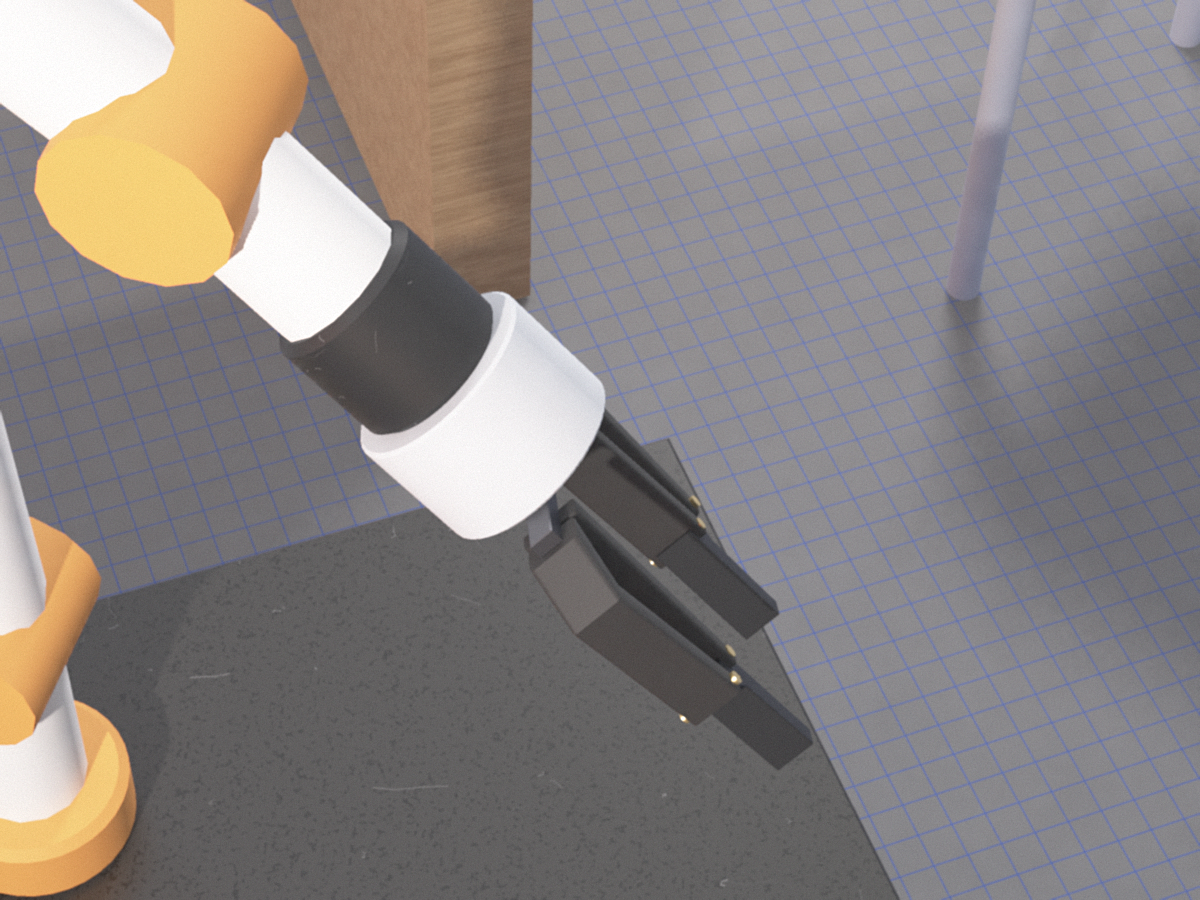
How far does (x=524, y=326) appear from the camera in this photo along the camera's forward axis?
0.897 meters

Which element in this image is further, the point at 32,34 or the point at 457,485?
the point at 457,485

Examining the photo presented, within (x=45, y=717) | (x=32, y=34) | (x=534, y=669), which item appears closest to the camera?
(x=32, y=34)

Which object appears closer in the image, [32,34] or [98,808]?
[32,34]

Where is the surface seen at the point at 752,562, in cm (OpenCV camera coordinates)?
(11.7, 8.6, 218.1)

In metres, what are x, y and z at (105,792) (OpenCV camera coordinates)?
(-0.205, 0.142, 1.176)

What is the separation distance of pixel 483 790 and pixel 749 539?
990 mm

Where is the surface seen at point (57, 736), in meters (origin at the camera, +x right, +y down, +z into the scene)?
(-0.217, 0.115, 1.135)

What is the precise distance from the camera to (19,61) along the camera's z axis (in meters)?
0.816

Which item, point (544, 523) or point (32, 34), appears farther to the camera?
point (544, 523)

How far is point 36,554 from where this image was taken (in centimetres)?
106.7

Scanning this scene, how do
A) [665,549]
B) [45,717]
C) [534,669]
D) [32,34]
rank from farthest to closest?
[534,669], [45,717], [665,549], [32,34]

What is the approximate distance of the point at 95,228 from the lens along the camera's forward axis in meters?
0.851

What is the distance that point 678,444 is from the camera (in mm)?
2251

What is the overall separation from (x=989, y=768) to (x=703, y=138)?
665mm

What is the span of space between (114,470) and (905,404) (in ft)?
2.069

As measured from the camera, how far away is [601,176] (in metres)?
2.430

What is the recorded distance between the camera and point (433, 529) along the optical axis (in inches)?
51.50

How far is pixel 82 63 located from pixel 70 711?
39.2 centimetres

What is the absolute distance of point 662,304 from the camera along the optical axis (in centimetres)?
234.2

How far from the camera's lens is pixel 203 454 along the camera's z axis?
7.326 ft

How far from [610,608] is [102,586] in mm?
1330

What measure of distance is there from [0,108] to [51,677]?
1.465m
